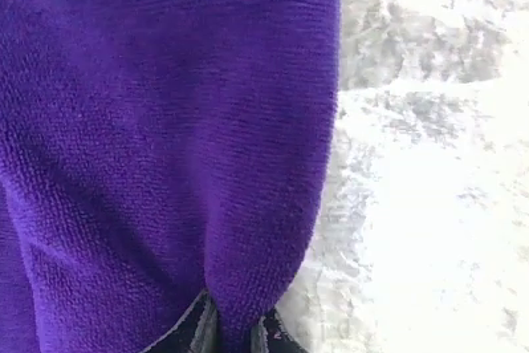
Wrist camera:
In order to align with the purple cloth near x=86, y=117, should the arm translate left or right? left
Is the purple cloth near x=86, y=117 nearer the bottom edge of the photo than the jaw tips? no
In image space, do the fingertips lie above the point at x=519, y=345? yes
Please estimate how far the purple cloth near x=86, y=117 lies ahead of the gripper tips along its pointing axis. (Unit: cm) 2.3 centimetres
